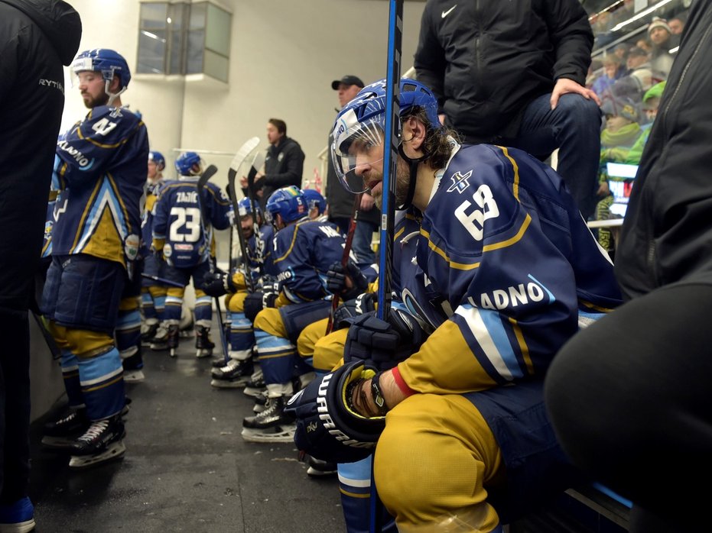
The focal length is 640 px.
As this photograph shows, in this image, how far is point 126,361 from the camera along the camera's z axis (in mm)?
4921

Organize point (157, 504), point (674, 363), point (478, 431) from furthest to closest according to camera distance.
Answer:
point (157, 504), point (478, 431), point (674, 363)

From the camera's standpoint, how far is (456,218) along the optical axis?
1.50m

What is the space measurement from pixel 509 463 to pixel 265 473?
2.08 metres

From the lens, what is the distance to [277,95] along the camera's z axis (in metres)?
15.5

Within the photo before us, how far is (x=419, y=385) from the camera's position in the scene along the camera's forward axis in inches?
55.9

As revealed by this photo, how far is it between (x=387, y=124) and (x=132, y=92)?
574 inches

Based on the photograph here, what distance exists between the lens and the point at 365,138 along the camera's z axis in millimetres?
1899

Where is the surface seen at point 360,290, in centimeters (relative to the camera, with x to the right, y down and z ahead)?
(3, 13, 349)

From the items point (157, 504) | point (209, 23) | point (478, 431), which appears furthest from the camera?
point (209, 23)

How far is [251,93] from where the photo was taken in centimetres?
1548

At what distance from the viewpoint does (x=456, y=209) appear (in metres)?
1.50

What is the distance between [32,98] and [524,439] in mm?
1857

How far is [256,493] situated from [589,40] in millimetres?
2344

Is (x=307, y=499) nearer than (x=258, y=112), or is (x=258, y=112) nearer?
(x=307, y=499)

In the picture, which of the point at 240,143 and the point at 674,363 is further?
the point at 240,143

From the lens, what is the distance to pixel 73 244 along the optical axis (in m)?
3.12

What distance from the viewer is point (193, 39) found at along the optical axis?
602 inches

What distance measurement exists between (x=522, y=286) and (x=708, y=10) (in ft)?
2.08

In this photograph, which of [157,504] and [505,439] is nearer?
[505,439]

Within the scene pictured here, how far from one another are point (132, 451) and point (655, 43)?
3.74m

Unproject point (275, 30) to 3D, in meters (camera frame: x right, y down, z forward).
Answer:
(-1.95, -5.75, 15.60)

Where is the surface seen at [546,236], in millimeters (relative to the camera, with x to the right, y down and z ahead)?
(441, -70, 1471)
